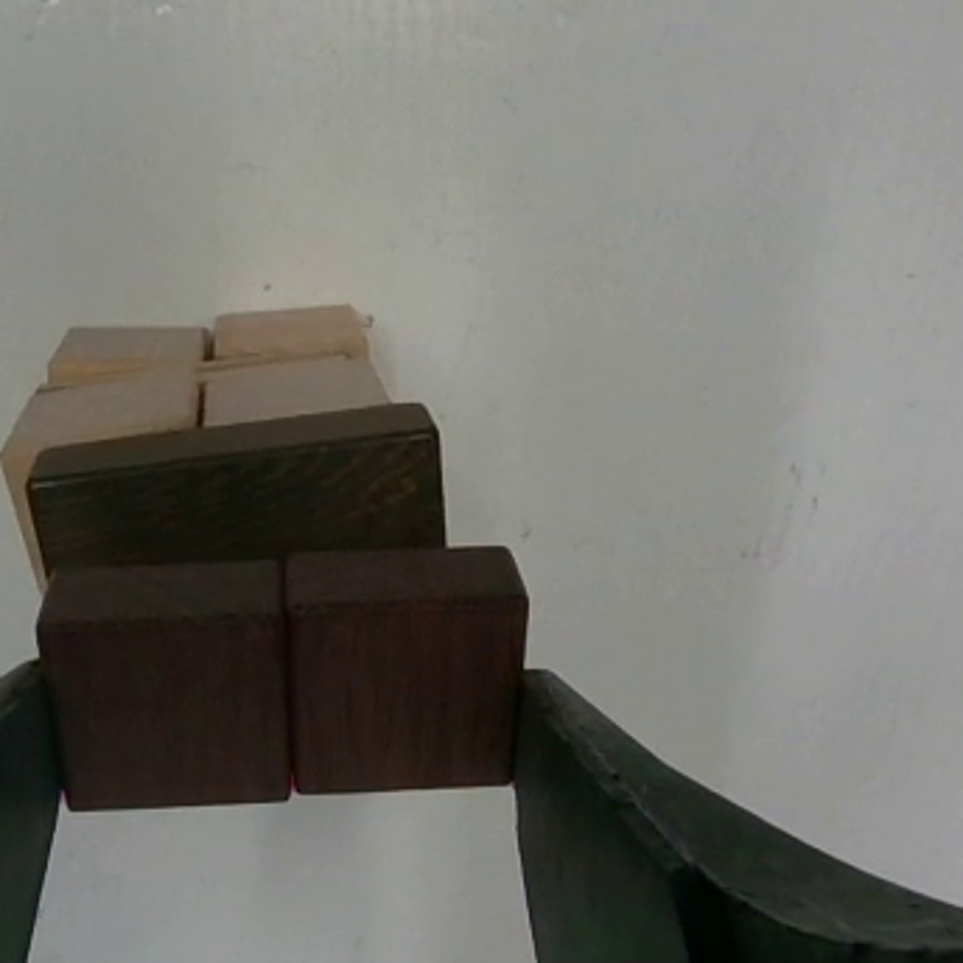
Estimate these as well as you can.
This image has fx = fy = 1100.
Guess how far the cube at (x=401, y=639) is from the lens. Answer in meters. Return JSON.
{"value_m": 0.135}

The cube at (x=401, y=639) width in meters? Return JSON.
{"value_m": 0.029}

